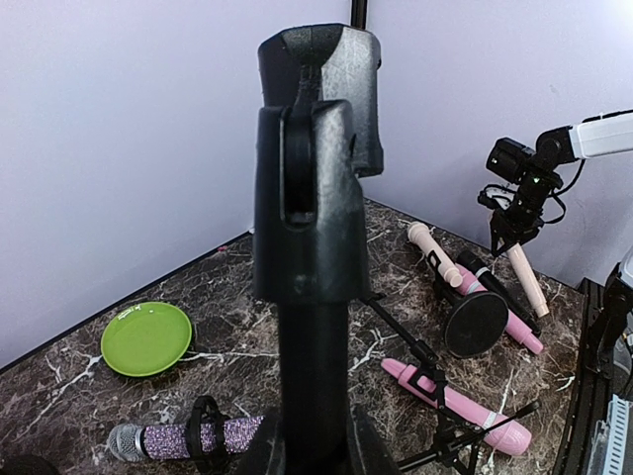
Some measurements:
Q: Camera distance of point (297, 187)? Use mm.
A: 63mm.
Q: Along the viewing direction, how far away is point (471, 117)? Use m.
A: 0.696m.
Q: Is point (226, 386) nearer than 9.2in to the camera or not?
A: No.
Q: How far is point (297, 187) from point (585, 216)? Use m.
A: 0.823m.
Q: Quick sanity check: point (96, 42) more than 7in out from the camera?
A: Yes.
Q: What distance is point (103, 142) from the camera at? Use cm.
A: 44.6cm.
